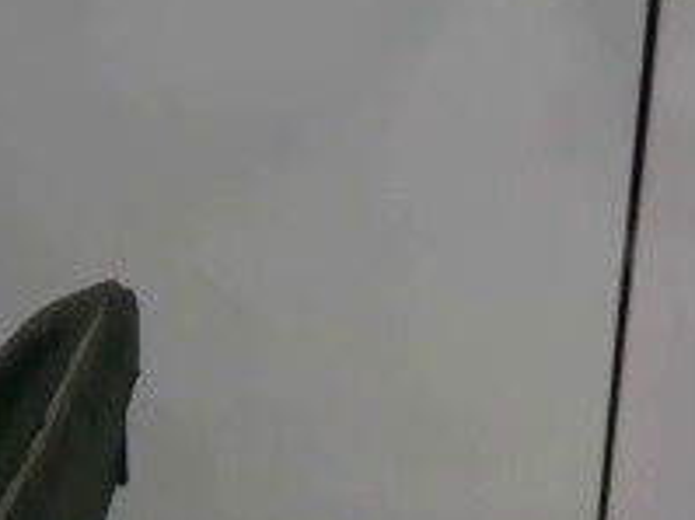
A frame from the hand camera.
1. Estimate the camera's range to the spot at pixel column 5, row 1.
382 mm
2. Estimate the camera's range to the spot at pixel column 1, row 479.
95 mm
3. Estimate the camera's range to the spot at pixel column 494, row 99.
371 mm
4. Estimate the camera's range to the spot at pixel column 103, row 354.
116 mm
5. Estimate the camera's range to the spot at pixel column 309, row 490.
546 mm
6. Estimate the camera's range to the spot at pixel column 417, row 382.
478 mm
